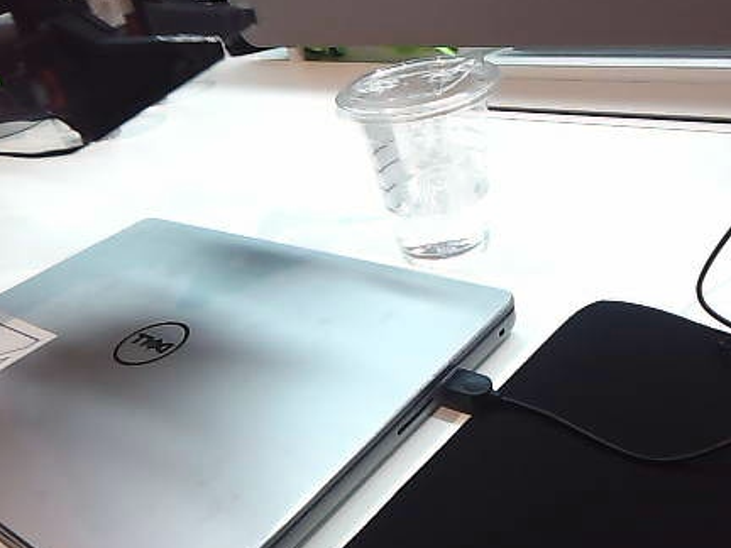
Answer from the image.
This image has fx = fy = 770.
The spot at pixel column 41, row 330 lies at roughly 46.2 centimetres from the camera.
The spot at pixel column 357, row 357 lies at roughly 36.5 centimetres from the camera.
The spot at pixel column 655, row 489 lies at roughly 27.1 centimetres from the camera.
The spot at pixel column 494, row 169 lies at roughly 59.0 centimetres from the camera.
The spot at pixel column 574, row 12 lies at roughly 75.7 centimetres from the camera.
